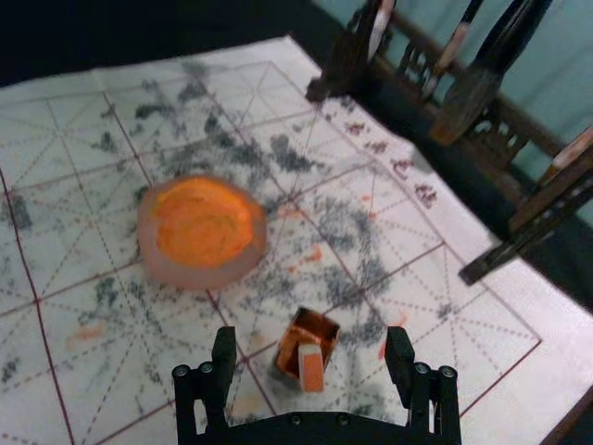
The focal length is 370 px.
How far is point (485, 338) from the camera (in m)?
0.27
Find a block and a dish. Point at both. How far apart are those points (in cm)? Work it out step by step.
Block: at (311, 368), depth ≈ 16.6 cm
Dish: at (195, 275), depth ≈ 24.9 cm
Difference in the image plane ≈ 8.1 cm
Depth difference = 24.9 - 16.6 = 8.3 cm
Straight-line distance = √(difference in the image plane² + depth difference²) = √(8.1² + 8.3²) = 11.6 cm
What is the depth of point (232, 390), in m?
0.22
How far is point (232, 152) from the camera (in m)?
0.34
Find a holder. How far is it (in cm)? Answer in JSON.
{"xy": [316, 325], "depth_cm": 20.8}
